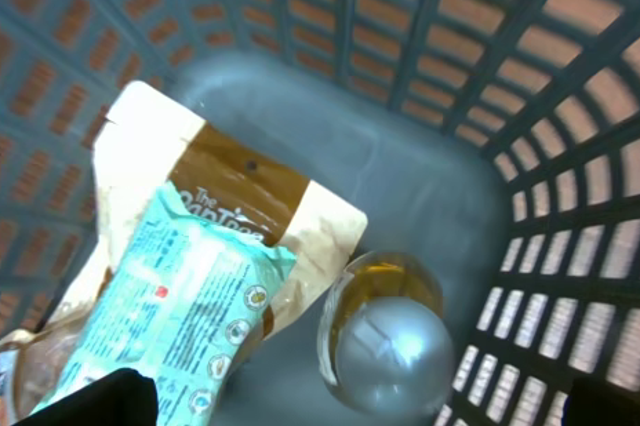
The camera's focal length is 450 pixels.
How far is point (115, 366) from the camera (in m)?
0.208
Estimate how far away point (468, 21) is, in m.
0.181
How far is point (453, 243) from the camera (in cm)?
28.7
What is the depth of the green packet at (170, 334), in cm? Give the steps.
Physical size ≈ 6.9 cm
Edges: (101, 296), (228, 366)
Size in the image = √((228 − 101)² + (366 − 296)²) = 145 px
Distance from the camera = focal length × physical size / size in the image = 450 × 6.9 / 145 = 21.4 cm
